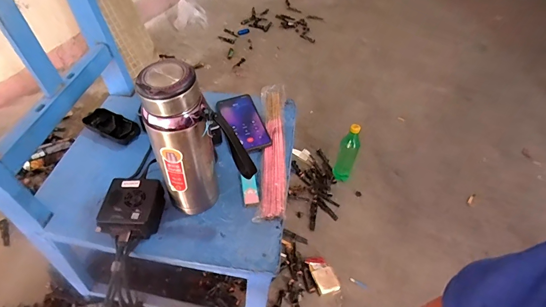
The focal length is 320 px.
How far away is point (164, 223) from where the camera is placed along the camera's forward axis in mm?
500

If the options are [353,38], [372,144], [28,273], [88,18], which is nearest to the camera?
[88,18]

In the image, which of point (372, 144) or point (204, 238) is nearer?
point (204, 238)

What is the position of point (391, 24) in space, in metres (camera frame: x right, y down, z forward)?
(0.496, -0.540, 1.350)

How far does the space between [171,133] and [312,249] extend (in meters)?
0.649

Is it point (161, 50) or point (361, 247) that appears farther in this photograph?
point (161, 50)

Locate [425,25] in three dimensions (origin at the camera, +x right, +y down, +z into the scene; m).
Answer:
(0.703, -0.588, 1.482)

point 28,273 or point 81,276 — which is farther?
point 28,273

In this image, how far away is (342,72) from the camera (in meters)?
1.313

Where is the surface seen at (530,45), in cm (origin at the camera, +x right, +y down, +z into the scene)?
(96.2, -40.4, 120.4)

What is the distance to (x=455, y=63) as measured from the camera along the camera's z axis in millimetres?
1315

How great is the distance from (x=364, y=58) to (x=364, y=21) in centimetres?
16.2

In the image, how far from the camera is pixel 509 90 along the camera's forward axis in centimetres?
121.2

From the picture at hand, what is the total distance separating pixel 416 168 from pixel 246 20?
1081 millimetres

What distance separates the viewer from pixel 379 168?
3.557 ft

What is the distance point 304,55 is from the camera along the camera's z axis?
140.9 centimetres

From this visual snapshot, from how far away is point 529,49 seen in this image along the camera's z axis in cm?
120.6

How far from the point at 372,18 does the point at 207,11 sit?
79.5cm

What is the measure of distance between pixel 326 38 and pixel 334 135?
540mm

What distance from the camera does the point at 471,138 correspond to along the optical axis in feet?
3.757

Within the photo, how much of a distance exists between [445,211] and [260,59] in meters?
0.953

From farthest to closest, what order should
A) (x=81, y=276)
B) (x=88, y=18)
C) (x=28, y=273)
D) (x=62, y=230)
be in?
(x=28, y=273)
(x=81, y=276)
(x=88, y=18)
(x=62, y=230)

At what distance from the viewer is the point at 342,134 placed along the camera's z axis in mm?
1198
